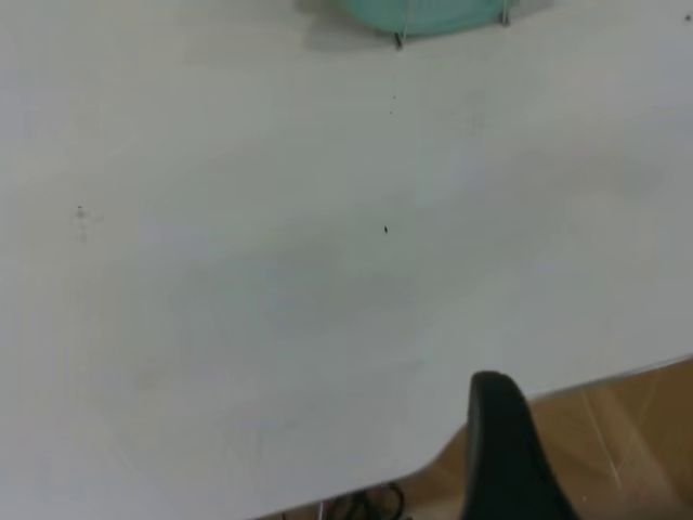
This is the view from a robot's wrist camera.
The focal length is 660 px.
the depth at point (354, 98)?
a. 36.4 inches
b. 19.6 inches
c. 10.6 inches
b
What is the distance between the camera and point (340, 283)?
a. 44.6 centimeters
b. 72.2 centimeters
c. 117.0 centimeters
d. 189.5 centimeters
a
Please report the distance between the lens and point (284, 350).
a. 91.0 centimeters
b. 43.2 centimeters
b
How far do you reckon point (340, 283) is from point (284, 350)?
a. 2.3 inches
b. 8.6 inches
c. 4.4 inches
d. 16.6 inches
a
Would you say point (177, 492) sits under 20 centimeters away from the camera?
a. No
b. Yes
a
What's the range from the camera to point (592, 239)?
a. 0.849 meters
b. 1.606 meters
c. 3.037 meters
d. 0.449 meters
d
